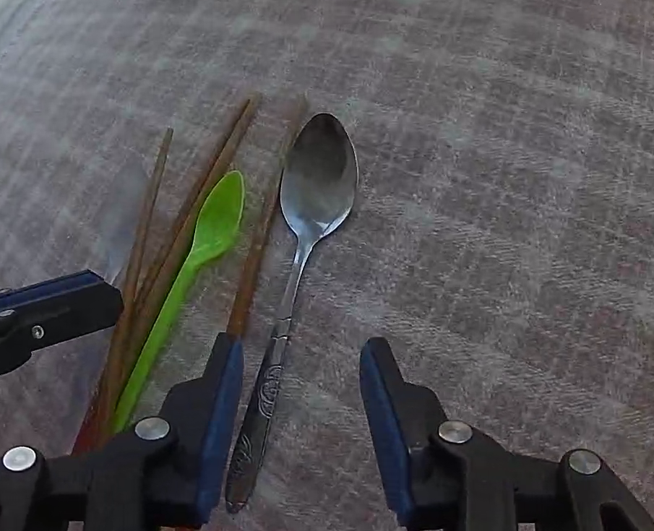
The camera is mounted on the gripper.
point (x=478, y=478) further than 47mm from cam Yes.
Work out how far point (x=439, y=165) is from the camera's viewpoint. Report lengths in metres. 0.170m.
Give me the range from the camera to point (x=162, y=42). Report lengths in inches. 10.2in.
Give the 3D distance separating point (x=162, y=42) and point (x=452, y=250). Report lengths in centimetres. 23.6cm.
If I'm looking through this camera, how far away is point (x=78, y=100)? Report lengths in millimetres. 275mm.
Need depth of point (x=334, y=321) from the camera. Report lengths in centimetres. 16.7cm.
